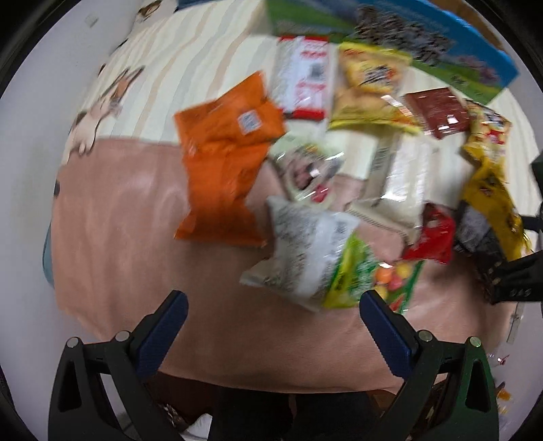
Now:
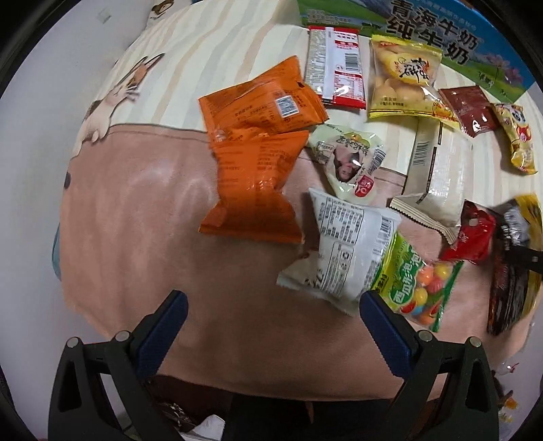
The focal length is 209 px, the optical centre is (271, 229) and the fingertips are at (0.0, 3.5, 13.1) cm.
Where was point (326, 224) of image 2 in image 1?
[283, 229]
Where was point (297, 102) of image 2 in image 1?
[259, 118]
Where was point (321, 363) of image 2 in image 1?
[291, 356]
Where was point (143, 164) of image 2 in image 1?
[126, 175]
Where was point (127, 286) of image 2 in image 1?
[115, 290]
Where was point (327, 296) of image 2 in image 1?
[287, 294]
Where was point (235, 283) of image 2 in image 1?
[207, 283]
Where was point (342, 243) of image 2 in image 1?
[298, 246]
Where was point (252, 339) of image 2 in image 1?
[226, 334]
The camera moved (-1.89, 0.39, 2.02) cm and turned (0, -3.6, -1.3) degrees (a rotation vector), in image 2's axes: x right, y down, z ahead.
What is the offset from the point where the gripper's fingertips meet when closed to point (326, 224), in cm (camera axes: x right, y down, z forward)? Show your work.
Match in image 1: (283, 229)
Lens distortion: small
Corrected for the turn = (283, 229) rotated by (0, 3.6, 1.3) degrees = (296, 229)
Shift in x = 296 - 326 = -30 px
Pixels from centre = 296 - 271 = 25 px
Depth = (focal length × move right - pixels from centre × move ahead) / shift = (209 × (-1.89) - 25 × 2.02) / (-30) = (-395.01 - 50.5) / (-30) = -445.51 / (-30) = 14.9 cm
Right of the camera = (x - centre x) × depth / focal length = (326 - 271) × 14.9 / 209 = 3.9 cm
Down from the camera = (y - centre y) × depth / focal length = (224 - 229) × 14.9 / 209 = -0.4 cm
Offset = (right, down, depth) - fingertips = (3.9, -0.4, 14.9) - (0.0, 3.5, 13.1) = (3.9, -3.9, 1.8) cm
Between the fingers? no
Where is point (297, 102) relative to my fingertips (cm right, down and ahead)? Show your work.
Match in image 1: (259, 118)
Lens distortion: too large to triangulate
Estimated depth ≈ 14.6 cm
Right of the camera ≈ 2.1 cm
Down from the camera ≈ -10.3 cm
Offset = (right, down, depth) - fingertips = (2.1, -10.3, 14.6) - (0.0, 3.5, 13.1) = (2.1, -13.8, 1.5) cm
Between the fingers? no
